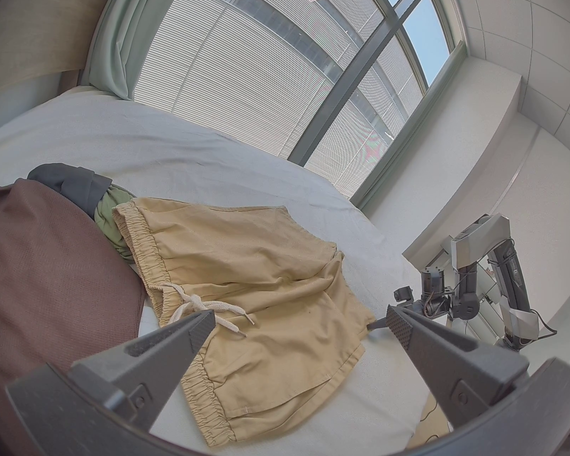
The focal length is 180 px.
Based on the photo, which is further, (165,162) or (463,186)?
(463,186)

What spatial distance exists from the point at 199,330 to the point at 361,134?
1.93 metres

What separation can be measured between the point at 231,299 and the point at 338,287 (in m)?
0.26

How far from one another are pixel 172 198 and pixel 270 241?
0.784 ft

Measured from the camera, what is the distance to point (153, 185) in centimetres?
34.3

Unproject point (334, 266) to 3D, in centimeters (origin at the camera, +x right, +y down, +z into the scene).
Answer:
(11.7, 9.3, 42.6)

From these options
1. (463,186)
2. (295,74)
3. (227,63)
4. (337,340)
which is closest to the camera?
(337,340)

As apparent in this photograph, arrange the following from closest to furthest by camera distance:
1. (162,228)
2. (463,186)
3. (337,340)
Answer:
(162,228)
(337,340)
(463,186)

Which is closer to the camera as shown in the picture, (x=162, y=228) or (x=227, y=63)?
(x=162, y=228)

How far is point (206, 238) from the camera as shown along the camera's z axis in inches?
11.84

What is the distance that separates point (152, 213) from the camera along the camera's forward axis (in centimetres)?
23.6

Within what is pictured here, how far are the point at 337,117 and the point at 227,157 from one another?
1123mm

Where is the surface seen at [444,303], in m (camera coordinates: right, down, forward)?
(0.352, 0.174, 0.306)

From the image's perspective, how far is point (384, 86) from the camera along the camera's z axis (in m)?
1.27

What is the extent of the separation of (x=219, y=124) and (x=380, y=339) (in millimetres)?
1365

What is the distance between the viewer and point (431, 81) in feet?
4.40

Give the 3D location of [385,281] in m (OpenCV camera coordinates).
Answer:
(0.362, 0.200, 0.597)

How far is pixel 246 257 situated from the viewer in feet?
1.00

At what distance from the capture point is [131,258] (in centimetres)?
21.2

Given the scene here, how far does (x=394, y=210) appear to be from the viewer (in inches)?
72.44

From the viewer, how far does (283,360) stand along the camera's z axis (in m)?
0.22

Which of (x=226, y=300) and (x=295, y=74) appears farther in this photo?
(x=295, y=74)

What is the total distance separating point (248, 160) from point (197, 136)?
0.26 meters
